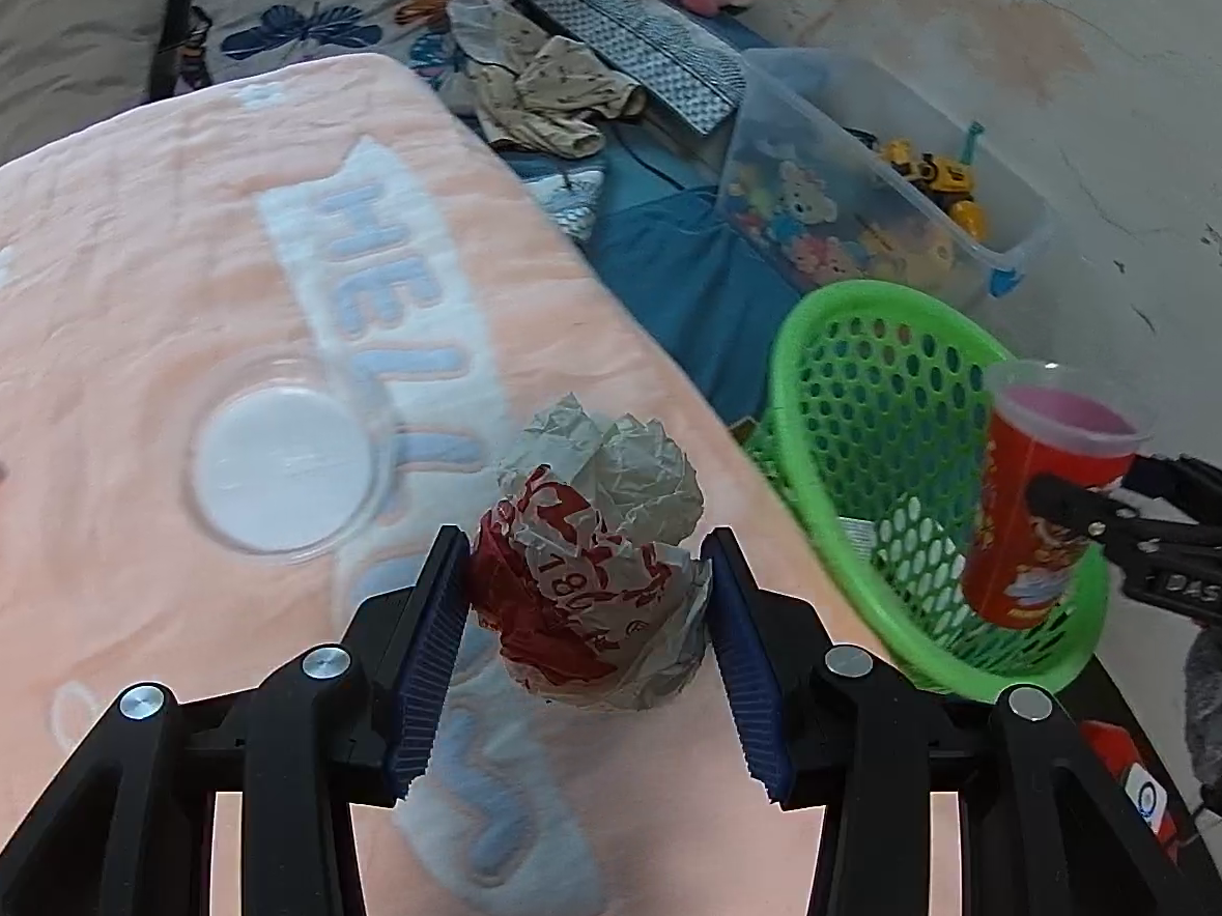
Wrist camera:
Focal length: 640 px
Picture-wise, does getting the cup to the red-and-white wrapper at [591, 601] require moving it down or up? Down
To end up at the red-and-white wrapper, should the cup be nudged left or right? Left
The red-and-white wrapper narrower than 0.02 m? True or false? False
